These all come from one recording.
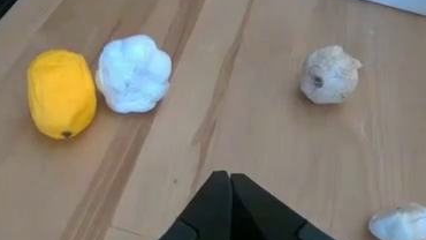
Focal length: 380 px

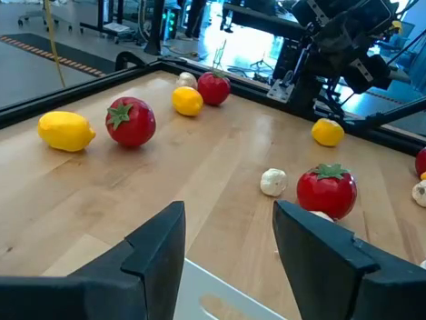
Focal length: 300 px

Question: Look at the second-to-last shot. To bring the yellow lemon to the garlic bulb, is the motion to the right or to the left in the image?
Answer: Right

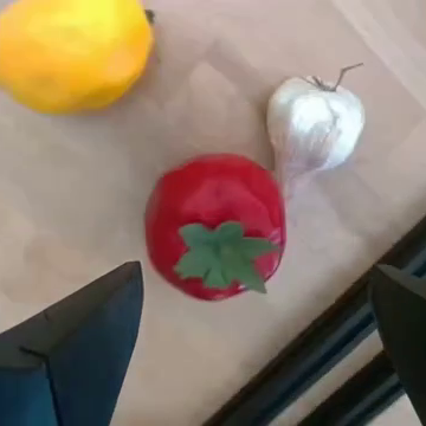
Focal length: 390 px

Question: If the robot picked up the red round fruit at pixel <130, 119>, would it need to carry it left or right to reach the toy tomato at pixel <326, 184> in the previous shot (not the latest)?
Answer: Right

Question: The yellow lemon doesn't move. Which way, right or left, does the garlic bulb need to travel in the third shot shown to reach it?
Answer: Left

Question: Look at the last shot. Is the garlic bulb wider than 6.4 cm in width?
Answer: No

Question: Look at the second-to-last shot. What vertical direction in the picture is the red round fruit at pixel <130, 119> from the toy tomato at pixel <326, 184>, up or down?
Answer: Up

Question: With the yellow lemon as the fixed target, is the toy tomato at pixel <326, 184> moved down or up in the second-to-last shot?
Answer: Up

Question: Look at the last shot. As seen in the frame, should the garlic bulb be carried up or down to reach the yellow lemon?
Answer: Up

